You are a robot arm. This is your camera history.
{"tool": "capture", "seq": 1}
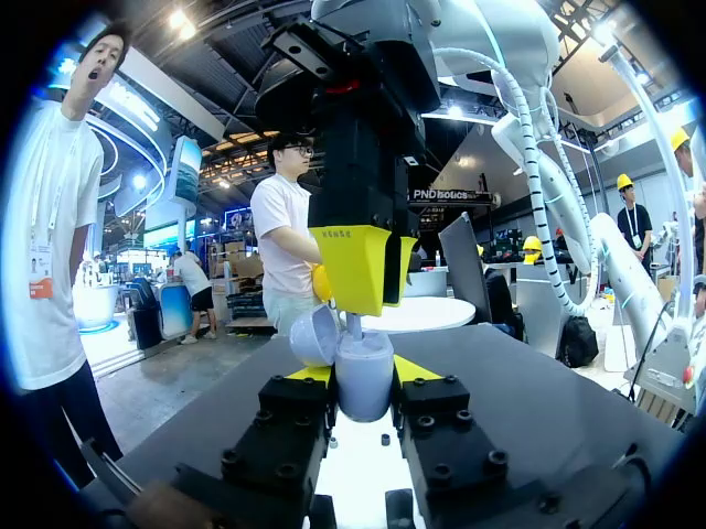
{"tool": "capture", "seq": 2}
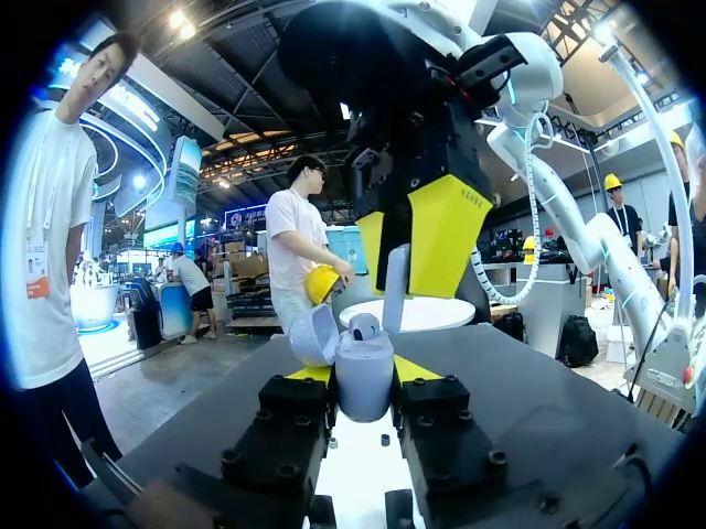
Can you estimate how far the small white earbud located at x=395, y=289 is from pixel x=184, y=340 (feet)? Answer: 11.4
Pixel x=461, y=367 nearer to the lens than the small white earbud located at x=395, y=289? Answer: No
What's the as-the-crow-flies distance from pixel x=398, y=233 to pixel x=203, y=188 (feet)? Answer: 23.4
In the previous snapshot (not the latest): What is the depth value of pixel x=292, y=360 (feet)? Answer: 1.6
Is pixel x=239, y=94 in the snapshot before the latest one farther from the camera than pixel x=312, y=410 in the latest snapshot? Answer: Yes
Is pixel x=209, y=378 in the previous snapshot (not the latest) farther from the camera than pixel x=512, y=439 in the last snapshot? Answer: Yes
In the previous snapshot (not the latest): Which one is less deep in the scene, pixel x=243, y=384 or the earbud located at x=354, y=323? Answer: earbud located at x=354, y=323
